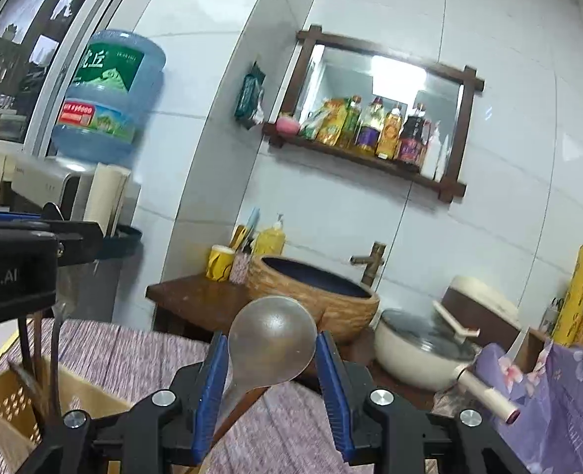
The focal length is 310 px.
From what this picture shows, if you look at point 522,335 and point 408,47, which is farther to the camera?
point 408,47

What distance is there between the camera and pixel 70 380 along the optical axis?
148 millimetres

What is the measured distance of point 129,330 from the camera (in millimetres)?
477

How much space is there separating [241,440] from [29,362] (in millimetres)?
290

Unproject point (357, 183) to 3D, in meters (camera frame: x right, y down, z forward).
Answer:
(0.238, -0.191, 1.068)

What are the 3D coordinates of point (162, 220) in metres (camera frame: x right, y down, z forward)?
(-0.356, -0.051, 0.799)

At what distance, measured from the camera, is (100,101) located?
61.0 cm

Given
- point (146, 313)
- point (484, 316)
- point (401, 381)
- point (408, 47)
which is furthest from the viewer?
point (408, 47)

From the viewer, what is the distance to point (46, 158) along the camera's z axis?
65.1cm

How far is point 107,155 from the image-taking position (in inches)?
27.58

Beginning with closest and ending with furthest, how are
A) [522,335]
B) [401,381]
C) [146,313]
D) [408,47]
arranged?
[401,381], [146,313], [522,335], [408,47]

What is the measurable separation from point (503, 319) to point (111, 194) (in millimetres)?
1100

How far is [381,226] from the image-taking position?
1050 millimetres

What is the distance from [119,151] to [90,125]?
0.127 meters

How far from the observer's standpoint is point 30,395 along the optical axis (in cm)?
10.3

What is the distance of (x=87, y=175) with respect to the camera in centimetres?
60.0

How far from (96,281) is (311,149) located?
85.5 cm

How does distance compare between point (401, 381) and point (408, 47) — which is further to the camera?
point (408, 47)

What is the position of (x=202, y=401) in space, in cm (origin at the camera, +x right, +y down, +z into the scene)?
(-2.4, 4.4, 7.1)

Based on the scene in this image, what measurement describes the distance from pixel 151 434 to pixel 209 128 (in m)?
0.843

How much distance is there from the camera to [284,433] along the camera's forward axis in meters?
0.368

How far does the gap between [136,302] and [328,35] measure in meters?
1.214

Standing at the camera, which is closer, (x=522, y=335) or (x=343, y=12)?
(x=522, y=335)
